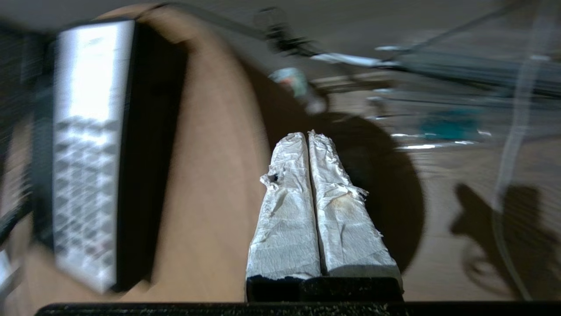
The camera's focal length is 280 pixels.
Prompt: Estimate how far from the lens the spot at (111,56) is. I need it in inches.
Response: about 8.0in

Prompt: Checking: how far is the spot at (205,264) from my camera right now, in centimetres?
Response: about 21.2cm

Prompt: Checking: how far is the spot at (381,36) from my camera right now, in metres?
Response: about 0.491m

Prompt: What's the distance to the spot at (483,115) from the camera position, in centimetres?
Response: about 52.9cm

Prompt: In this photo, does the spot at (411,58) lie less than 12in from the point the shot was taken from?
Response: nope

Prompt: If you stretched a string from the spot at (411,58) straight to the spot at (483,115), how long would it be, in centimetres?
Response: about 18.5cm

